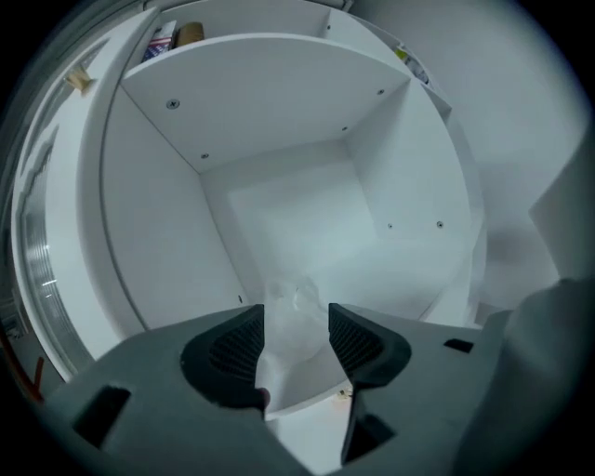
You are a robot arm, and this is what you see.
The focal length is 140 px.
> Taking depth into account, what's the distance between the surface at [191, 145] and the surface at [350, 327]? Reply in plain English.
Estimated: 29.6 cm.
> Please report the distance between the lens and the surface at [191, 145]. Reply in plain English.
Estimated at 16.7 cm.
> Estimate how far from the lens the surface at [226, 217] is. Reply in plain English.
Roughly 26.4 cm.
